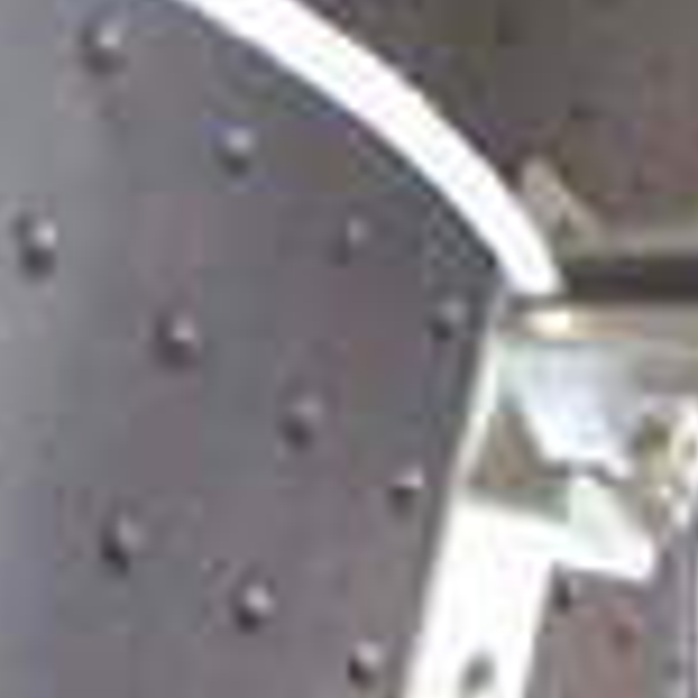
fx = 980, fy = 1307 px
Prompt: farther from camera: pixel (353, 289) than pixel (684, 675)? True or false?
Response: False.

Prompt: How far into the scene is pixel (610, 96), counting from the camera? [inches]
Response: 8.3

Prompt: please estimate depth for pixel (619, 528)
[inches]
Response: 6.5

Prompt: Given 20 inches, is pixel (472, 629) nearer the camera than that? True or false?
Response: True.

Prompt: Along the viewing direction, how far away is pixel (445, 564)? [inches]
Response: 6.9

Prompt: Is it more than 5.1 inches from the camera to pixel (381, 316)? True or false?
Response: True.

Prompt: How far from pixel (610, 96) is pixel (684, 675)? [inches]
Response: 4.3

